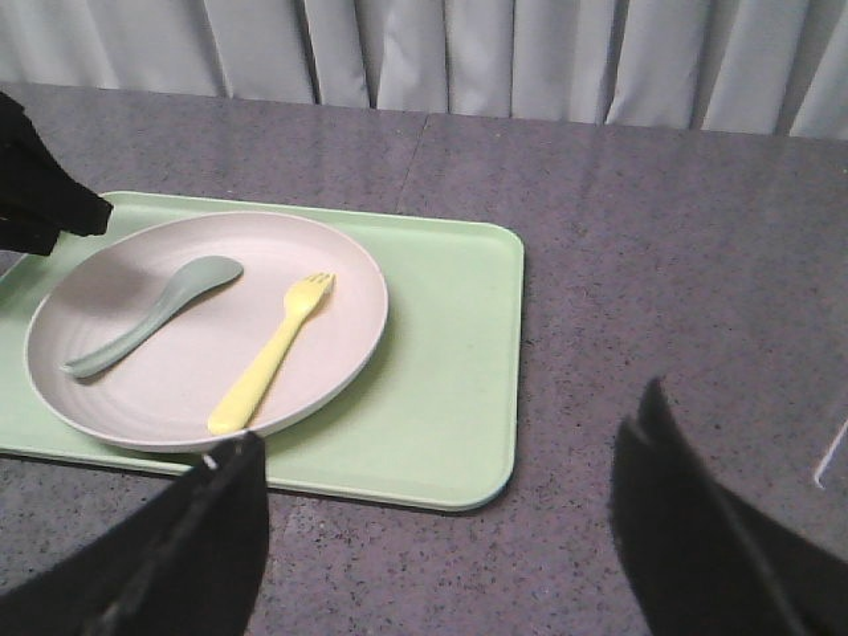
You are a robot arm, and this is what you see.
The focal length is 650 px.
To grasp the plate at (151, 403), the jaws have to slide left.
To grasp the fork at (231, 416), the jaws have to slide left.
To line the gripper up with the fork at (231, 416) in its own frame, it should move 11.5 cm left and 12.6 cm down.
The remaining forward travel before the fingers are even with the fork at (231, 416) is 23.7 cm.
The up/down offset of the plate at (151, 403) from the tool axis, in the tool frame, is 12.7 cm down.
